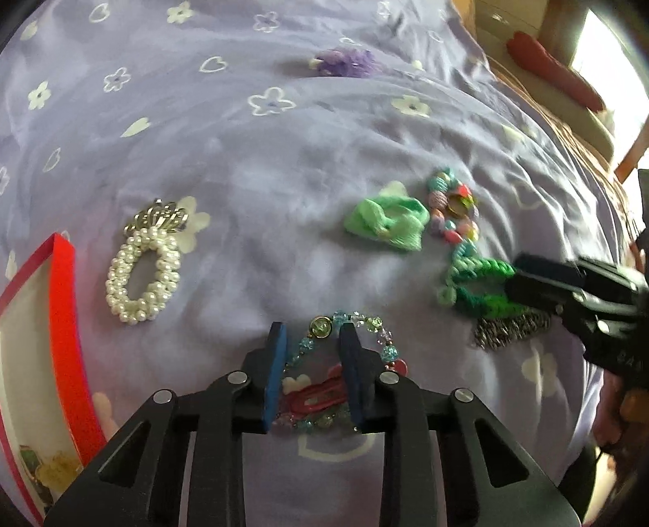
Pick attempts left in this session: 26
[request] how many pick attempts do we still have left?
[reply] There are 26 pick attempts left.
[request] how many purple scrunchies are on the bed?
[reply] just one
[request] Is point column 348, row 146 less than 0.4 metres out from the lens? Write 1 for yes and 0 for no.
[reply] 1
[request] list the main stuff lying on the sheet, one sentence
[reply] There's a pearl bracelet-like loop, a green scrunchie, a purple scrunchie, some beaded jewelry, a red hair clip and a red-rimmed container.
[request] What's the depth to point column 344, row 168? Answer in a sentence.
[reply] Point column 344, row 168 has a depth from the camera of 0.168 metres.
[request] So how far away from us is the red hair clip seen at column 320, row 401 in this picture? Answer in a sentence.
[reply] The z-distance from the camera to the red hair clip seen at column 320, row 401 is 0.102 metres.
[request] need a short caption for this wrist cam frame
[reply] Gripper over hair accessories and jewelry
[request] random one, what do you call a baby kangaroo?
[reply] A baby kangaroo is called a joey.
